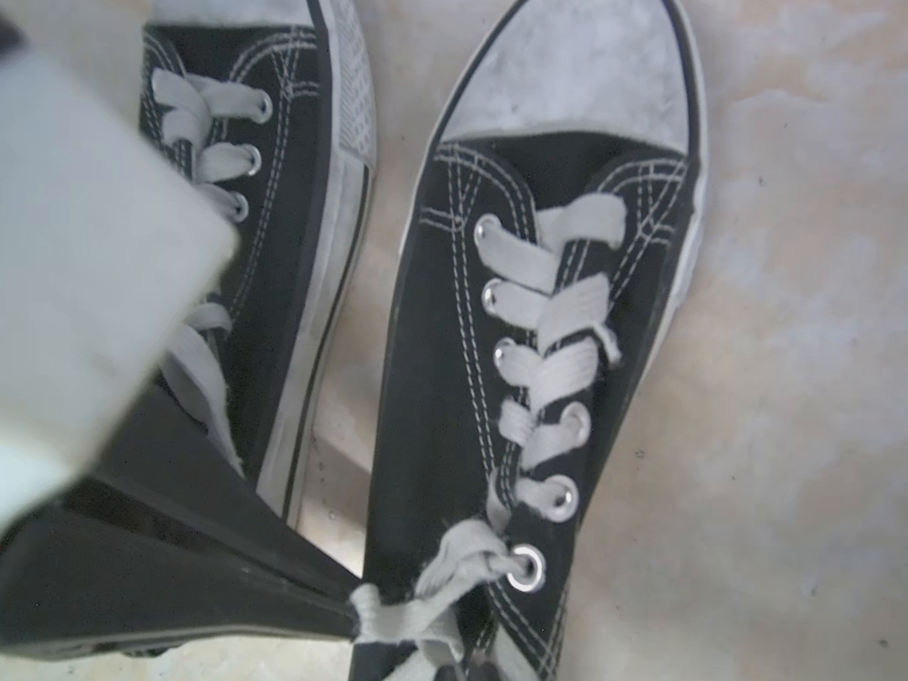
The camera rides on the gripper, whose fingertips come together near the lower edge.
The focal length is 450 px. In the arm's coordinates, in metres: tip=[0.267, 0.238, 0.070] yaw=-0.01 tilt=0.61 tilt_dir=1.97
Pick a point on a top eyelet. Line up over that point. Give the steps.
Top eyelet: pixel (526, 566)
Spot straight below the gripper: (485, 639)
Error right in the image ≈ 0.011 m
Error up in the image ≈ 0.017 m
Image right, in the arm's axes = (cos(yaw), sin(yaw)) = (cos(-0.01), sin(-0.01)) = (1.000, -0.010)
Image up, in the arm's axes = (-sin(yaw), cos(yaw)) = (0.010, 1.000)
Move = error right · image right + error up · image up = 0.011 · (1.000, -0.010) + 0.017 · (0.010, 1.000) = (0.011, 0.017) m
Goal = tip + move = (0.267, 0.238) + (0.011, 0.017) = (0.278, 0.255) m
Distance to move = √(0.011² + 0.017²) = 0.02025 m
Lined up to begin with (within 0.02 m)? 0.02025 ≥ 0.02, so no
